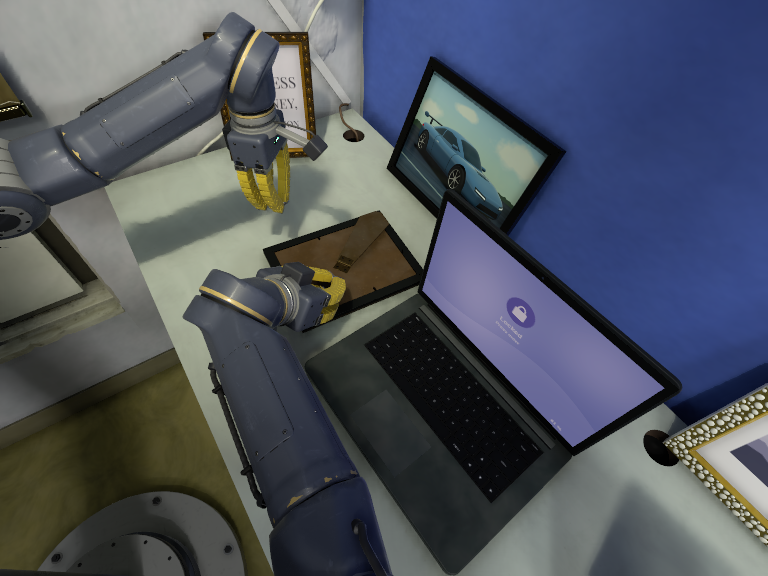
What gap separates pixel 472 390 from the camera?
2.070 feet

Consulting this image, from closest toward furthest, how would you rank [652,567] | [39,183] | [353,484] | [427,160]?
[353,484]
[39,183]
[652,567]
[427,160]

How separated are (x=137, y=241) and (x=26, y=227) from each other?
258mm

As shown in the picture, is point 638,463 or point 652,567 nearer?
point 652,567

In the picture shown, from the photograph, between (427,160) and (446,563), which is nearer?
(446,563)

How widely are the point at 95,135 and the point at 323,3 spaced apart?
0.589m

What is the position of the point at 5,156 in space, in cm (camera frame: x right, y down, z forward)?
(-44.3, -15.4, 48.7)

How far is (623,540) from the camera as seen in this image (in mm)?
542

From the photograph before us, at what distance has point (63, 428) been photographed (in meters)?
1.283

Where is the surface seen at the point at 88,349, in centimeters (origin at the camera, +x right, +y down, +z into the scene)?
(-82.9, 17.3, 116.6)

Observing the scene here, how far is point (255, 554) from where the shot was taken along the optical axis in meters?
1.128

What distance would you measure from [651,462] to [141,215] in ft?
3.191

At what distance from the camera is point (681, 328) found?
612 millimetres

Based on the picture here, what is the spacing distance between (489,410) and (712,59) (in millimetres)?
500

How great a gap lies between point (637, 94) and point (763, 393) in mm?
396

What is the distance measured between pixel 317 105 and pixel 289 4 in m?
0.233

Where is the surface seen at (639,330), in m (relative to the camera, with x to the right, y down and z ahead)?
(0.415, 0.069, 0.674)

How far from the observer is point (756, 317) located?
52.1 centimetres

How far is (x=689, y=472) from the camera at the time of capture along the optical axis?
1.962 ft

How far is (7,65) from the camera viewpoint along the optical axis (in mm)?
655

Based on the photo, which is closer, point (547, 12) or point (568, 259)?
point (547, 12)

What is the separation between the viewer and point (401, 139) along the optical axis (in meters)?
0.886

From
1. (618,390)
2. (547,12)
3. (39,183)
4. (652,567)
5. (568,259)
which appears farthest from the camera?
(568,259)
